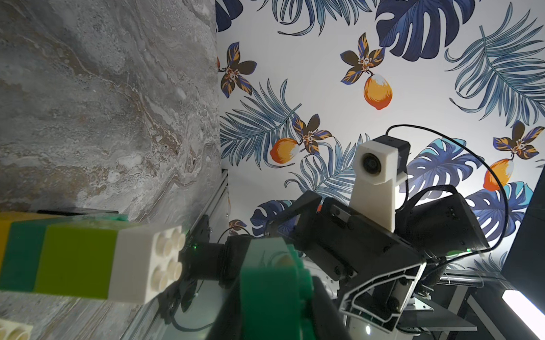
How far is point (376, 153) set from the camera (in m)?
0.20

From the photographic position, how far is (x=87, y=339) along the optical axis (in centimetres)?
23.4

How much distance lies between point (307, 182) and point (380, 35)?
42.2cm

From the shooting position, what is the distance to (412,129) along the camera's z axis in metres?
0.63

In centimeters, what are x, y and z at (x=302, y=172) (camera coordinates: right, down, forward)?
(9.2, 0.6, 70.1)

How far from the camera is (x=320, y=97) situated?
0.62m

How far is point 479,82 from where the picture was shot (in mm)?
576

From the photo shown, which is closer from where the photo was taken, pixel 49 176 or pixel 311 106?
pixel 49 176

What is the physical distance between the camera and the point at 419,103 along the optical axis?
606 millimetres

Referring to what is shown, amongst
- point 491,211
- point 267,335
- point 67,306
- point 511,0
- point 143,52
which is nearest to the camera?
point 267,335

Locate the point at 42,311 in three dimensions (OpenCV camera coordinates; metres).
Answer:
(-0.178, 0.103, 0.186)

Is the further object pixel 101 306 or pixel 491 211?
pixel 491 211

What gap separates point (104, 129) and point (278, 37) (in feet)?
1.60

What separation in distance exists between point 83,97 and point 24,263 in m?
0.14

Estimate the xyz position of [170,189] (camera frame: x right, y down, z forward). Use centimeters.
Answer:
(-16.3, 2.8, 37.1)

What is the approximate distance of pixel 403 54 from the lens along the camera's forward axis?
568 mm

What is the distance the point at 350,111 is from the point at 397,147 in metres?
0.45

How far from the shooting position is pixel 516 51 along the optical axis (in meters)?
0.55

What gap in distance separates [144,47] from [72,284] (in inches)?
9.91

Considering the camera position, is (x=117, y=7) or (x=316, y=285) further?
(x=117, y=7)

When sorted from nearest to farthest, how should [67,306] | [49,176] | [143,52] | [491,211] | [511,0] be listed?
[49,176], [67,306], [143,52], [511,0], [491,211]

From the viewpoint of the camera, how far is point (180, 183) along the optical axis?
404 mm

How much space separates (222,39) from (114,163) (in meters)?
0.47
